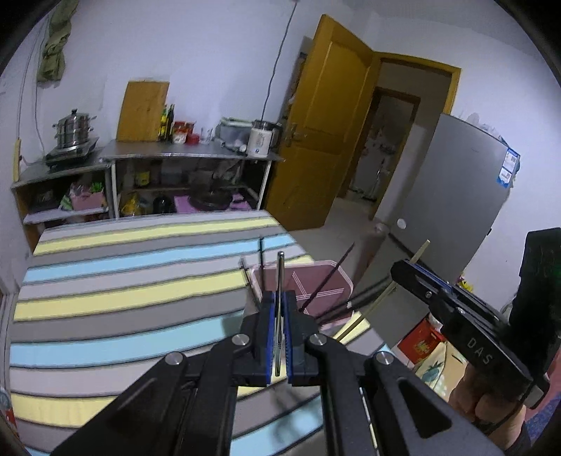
the spot at pixel (326, 151) camera distance = 168.7 centimeters
range to the pink utensil holder near (309, 277) = 33.6 centimeters
greater camera distance (the grey fridge near (452, 196), the striped tablecloth near (123, 298)) = the grey fridge
range to the spot at pixel (224, 220) = 63.0 centimeters
lens-to-spot at pixel (399, 227) distance = 104.6 centimeters
